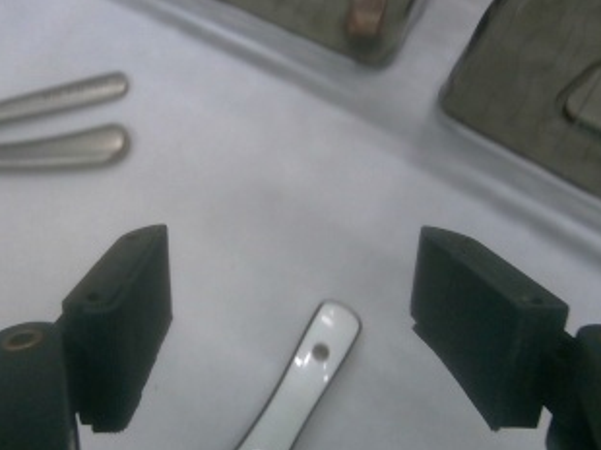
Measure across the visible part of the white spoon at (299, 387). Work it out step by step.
Actual span ≈ 1.4 cm
Endpoints: (283, 378), (318, 399)
Span in the image = √((318 - 283)² + (399 - 378)²) = 41 px
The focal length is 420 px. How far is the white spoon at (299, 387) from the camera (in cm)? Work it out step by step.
Distance from the camera = focal length · actual span / span in the image = 420 · 1.4 / 41 = 14.3 cm
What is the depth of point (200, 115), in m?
0.187
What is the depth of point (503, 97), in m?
0.148
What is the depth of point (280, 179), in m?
0.176
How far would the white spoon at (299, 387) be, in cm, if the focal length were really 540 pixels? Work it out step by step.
Distance from the camera = focal length · actual span / span in the image = 540 · 1.4 / 41 = 18.4 cm
